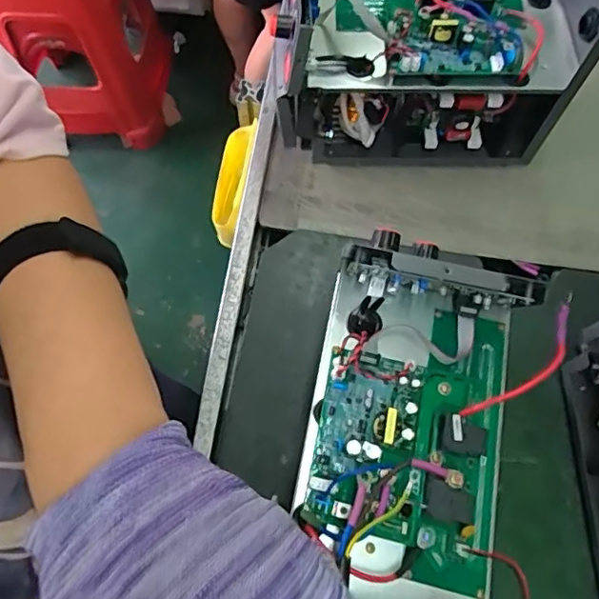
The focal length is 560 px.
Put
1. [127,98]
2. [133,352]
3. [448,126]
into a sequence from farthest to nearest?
[127,98]
[448,126]
[133,352]

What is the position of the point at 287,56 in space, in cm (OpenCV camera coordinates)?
(-1.4, -25.5, 56.7)

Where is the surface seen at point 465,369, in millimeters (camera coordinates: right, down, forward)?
(133, 55, 472)

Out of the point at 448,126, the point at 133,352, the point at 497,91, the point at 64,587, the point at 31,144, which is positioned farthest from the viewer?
the point at 448,126

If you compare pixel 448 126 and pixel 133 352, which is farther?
pixel 448 126

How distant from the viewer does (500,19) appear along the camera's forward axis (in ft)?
1.958

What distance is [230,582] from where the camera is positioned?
0.169m

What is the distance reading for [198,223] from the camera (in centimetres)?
161.8

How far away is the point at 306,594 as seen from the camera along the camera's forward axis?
0.181 metres

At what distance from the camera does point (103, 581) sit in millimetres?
173

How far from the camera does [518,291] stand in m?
0.433

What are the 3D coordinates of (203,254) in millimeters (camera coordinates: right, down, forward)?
(-288, -137, 1624)

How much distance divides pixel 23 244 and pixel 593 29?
56.5 centimetres

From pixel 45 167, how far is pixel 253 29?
124.5 cm

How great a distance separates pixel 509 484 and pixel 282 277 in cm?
32.7

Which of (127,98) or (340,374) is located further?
(127,98)

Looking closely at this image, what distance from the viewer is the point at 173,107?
166.6 centimetres

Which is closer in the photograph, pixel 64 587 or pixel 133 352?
pixel 64 587

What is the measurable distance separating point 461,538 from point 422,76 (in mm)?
431

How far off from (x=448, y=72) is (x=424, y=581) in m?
0.470

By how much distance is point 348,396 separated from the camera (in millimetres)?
453

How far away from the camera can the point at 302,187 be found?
0.721m

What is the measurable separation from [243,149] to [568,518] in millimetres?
621
